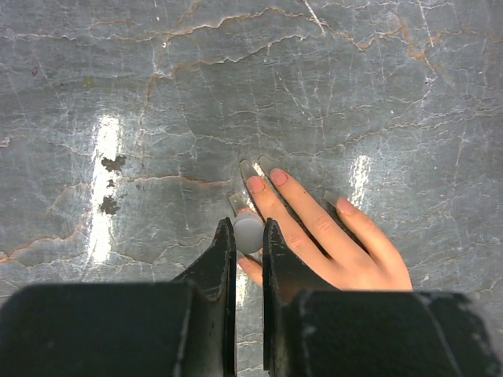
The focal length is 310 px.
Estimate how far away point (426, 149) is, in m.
0.24
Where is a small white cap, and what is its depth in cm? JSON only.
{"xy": [248, 227], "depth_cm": 13.5}
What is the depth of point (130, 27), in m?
0.17
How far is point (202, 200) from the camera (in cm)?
20.0
